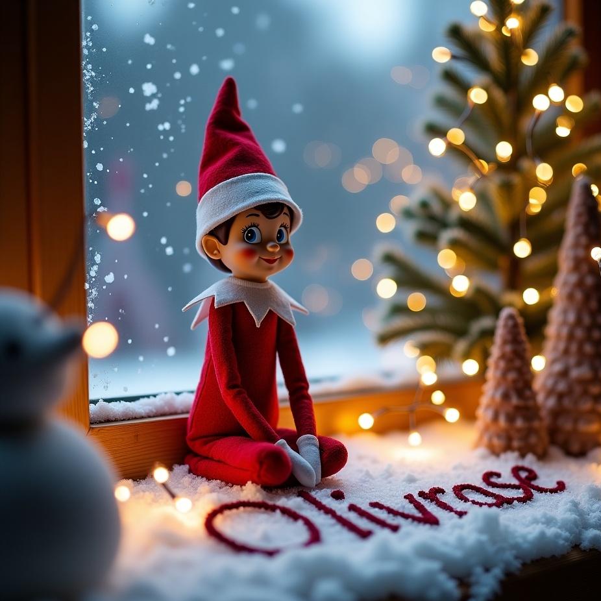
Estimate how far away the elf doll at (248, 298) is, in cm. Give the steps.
Endpoints: (233, 77), (238, 484)
Physical size ≈ 18.6 cm
Size in pixels = √((238 − 233)² + (484 − 77)²) = 407 px
Focal length ≈ 1020 px
Depth = focal length × physical size / size in pixels = 1020 × 18.6 / 407 = 46.6 cm
